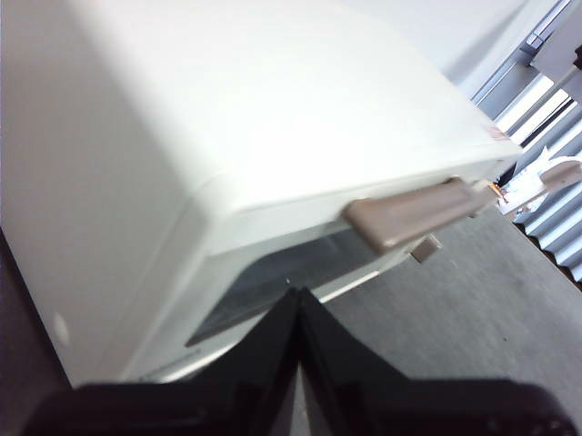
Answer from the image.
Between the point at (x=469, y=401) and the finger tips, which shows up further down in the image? The point at (x=469, y=401).
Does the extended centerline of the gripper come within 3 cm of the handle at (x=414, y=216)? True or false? false
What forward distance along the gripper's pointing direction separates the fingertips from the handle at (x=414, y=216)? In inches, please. About 3.8 in.
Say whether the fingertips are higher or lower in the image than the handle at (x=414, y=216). Lower.
